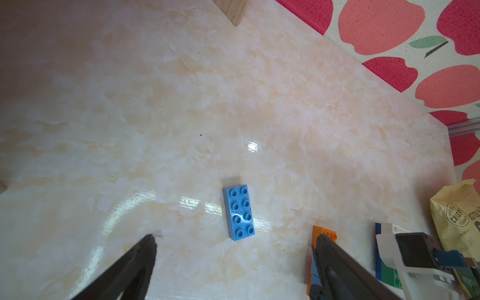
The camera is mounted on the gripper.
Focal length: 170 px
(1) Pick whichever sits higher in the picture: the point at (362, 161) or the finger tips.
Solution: The point at (362, 161)
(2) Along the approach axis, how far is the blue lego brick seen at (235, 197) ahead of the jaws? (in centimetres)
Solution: About 11.3 cm
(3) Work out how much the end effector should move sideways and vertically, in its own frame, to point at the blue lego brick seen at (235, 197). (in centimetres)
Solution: 0.2 cm left, then 7.3 cm down
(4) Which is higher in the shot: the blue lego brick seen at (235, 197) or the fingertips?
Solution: The blue lego brick seen at (235, 197)
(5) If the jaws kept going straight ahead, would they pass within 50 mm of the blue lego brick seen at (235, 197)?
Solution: No
